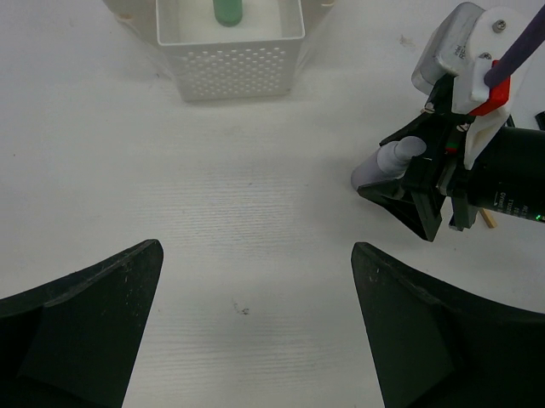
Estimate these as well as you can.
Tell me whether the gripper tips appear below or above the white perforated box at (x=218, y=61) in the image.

below

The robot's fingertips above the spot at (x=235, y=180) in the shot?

no

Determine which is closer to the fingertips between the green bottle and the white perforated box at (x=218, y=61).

white perforated box

